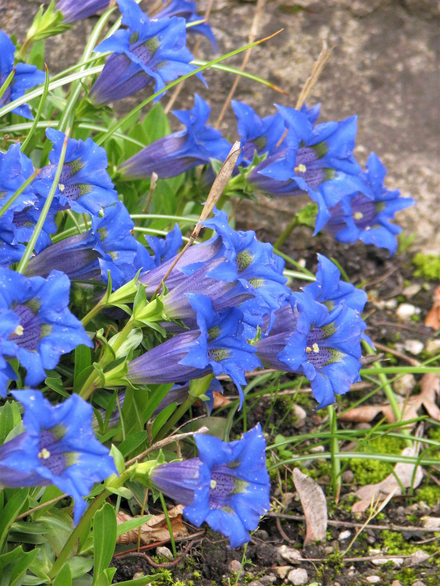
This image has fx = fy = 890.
range the dark blue flower tube at <220, 484> to point <423, 304> - 28.4 cm
the dark blue flower tube at <220, 484> camera range - 31.0 cm
depth to the blade of grass over flower at <174, 83> - 37.2 cm
depth order the trumpet-shaped flower at <199, 350> vs the dead leaf on ground at <311, 507> - farther - the dead leaf on ground
estimated depth of point <286, 324> - 36.1 cm
point-to-point distance the dead leaf on ground at <311, 507>–the blade of grass over flower at <174, 83> - 19.6 cm
larger camera distance point <246, 445> or point <151, 63> - point <151, 63>
point <423, 304> depth (from camera) - 55.7 cm
